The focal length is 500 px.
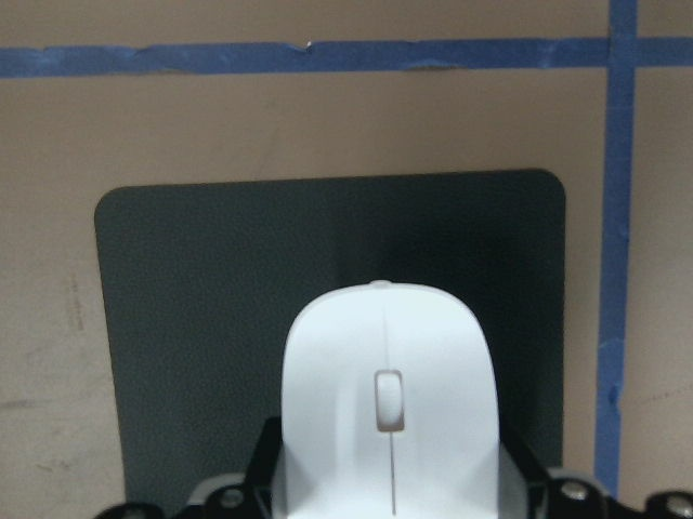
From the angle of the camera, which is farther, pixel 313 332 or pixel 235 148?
pixel 235 148

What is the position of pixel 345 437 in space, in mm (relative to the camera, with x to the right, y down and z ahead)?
(-2, 49, 134)

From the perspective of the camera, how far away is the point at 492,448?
0.448ft

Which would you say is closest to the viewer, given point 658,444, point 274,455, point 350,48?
point 274,455

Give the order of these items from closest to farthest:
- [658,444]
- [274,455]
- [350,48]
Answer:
[274,455] < [350,48] < [658,444]

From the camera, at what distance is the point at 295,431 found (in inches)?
5.28

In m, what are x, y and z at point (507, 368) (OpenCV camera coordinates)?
(0.057, 0.042, 0.186)

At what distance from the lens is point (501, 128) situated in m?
0.17

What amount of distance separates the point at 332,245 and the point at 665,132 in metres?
0.12

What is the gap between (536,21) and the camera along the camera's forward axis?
0.558ft

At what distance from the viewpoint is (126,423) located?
0.18 metres

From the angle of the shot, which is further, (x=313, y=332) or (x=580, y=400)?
(x=580, y=400)

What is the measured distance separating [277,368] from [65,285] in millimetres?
81

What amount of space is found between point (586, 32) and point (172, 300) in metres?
0.17

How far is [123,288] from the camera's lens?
17.8 cm

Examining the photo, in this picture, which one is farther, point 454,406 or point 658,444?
point 658,444

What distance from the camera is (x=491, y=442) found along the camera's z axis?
13.6cm

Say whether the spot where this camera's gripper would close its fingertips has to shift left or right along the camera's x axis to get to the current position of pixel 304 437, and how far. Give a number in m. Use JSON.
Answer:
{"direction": "left", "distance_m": 0.024}

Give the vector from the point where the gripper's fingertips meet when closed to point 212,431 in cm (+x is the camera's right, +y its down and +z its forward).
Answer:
(-6.3, 0.5, 2.6)

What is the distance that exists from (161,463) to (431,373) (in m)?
0.12

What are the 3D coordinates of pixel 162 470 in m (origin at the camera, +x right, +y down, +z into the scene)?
(-0.071, 0.081, 0.187)

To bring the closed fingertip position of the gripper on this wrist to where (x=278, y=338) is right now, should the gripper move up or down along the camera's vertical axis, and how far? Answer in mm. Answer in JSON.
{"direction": "up", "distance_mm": 30}

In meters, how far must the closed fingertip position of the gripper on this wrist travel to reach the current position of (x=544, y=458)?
0.07

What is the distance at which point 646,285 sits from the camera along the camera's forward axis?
184mm

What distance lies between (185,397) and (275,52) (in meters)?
0.13

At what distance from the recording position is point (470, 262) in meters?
0.18

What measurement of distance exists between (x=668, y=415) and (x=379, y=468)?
12.7cm
